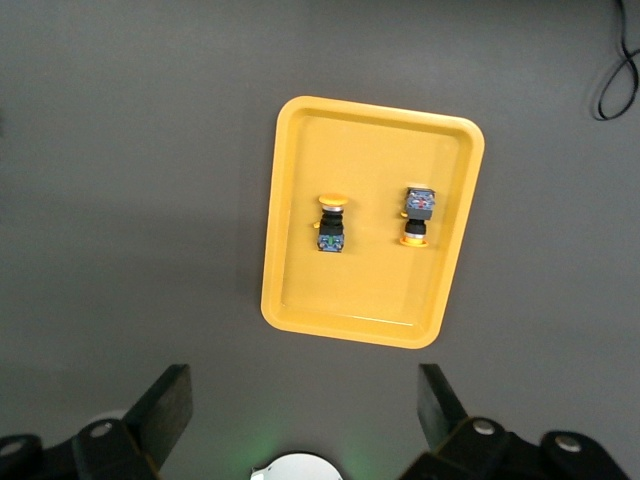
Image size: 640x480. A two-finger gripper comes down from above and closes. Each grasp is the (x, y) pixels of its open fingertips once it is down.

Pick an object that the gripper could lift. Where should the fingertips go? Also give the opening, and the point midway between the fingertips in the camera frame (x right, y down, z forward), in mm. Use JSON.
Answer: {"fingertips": [[392, 213], [434, 217]], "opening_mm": 58, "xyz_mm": [127, -36, 540]}

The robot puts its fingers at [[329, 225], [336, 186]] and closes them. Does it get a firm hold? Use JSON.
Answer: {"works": false, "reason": "finger_hits_object"}

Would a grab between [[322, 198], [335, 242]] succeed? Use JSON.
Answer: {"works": false, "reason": "too_narrow"}

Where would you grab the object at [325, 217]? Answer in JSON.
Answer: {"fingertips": [[308, 220], [350, 223]]}

